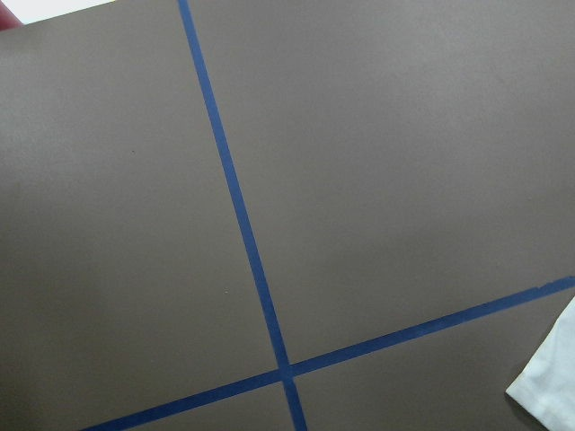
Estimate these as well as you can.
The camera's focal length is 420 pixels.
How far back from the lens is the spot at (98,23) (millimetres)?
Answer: Estimated at 425 millimetres.
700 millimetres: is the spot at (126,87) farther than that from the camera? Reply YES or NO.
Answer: NO.
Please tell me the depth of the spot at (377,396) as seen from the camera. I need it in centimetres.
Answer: It's roughly 34.9 centimetres from the lens.
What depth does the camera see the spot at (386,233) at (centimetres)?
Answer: The camera is 37.9 centimetres from the spot at (386,233).
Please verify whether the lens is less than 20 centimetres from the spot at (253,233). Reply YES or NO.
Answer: NO.
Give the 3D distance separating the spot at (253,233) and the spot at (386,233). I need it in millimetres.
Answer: ~121 millimetres
